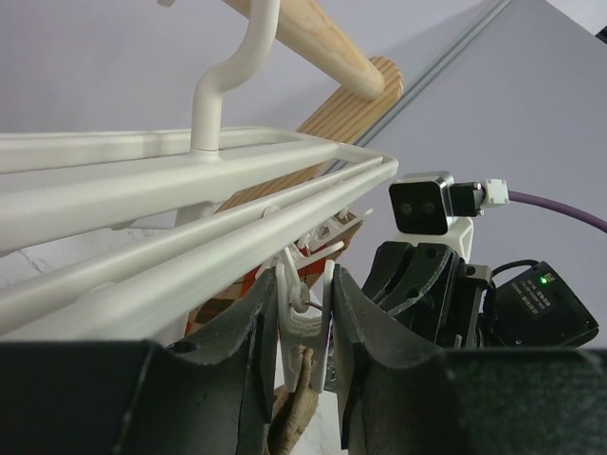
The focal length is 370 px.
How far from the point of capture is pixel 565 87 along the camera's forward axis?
810mm

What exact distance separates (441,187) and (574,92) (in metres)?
0.784

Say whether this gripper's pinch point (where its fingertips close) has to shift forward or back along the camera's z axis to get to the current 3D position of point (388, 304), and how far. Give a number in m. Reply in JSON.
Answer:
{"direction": "forward", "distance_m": 0.069}

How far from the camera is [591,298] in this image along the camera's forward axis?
0.765 m

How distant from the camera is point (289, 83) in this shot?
2.322ft

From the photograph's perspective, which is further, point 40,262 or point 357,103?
point 40,262

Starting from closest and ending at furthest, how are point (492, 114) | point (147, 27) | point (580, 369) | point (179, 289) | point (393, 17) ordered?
point (580, 369), point (179, 289), point (147, 27), point (393, 17), point (492, 114)

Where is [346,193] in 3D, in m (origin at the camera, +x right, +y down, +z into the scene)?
(0.019, -0.018, 0.191)

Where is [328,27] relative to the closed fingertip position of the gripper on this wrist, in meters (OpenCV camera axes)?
(0.013, -0.138, 0.069)

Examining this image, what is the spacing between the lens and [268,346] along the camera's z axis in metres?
0.105

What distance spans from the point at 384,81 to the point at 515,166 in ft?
2.118

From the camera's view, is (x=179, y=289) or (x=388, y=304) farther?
(x=388, y=304)

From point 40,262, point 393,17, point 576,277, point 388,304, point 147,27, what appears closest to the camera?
point 388,304

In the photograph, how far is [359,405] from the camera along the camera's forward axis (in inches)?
2.76

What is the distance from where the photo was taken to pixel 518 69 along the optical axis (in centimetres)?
85.2

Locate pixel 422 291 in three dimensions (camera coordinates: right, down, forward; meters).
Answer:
(0.067, 0.037, 0.218)

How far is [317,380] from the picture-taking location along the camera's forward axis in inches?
5.71

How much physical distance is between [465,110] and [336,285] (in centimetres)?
92.0

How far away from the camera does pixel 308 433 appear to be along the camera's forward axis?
30.47 inches

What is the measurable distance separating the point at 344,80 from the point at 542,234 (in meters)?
0.728

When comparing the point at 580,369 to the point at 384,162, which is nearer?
the point at 580,369

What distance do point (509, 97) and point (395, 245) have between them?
79.2cm

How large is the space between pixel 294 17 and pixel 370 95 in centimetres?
16.0

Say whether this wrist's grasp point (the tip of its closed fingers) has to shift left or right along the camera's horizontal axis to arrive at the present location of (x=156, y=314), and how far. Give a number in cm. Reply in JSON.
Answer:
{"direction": "left", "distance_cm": 3.2}

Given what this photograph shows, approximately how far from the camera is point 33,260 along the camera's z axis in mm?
601

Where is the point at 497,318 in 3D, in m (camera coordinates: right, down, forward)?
(0.139, 0.066, 0.272)

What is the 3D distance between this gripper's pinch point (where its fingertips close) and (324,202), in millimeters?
37
